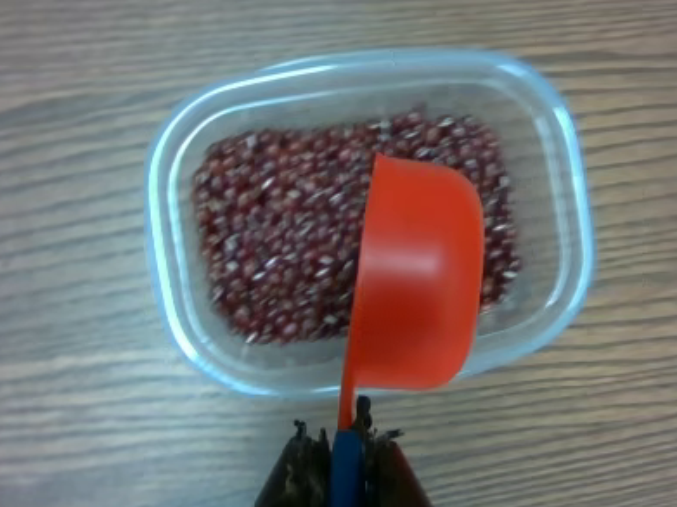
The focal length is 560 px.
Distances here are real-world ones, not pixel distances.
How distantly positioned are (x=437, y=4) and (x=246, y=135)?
0.416 ft

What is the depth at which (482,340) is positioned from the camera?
21.0 cm

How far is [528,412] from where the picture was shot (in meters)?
0.28

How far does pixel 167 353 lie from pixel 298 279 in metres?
0.08

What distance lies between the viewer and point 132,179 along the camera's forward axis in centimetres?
26.5

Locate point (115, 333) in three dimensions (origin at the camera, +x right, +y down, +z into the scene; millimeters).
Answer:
(-103, 37, 262)

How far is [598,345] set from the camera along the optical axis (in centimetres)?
27.9

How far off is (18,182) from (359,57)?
0.556 ft

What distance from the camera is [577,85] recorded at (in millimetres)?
283

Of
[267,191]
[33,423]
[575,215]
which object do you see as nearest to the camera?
[575,215]

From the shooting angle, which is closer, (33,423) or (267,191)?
(267,191)

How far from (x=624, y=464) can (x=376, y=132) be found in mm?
210

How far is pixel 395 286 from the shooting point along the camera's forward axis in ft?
0.44

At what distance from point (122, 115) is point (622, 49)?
25.2 centimetres

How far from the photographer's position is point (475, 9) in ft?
0.92

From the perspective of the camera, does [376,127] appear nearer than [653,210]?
Yes

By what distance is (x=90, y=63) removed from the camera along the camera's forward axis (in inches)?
10.46

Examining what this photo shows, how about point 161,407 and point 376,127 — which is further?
point 161,407

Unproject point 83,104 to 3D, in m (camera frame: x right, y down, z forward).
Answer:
(-0.117, -0.069, 0.265)

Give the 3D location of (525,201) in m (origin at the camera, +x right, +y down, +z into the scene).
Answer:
(0.080, -0.022, 0.237)

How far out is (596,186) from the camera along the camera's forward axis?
0.28 m

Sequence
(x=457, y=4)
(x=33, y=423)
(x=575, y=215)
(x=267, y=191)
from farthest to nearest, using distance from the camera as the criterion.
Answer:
(x=457, y=4) → (x=33, y=423) → (x=267, y=191) → (x=575, y=215)
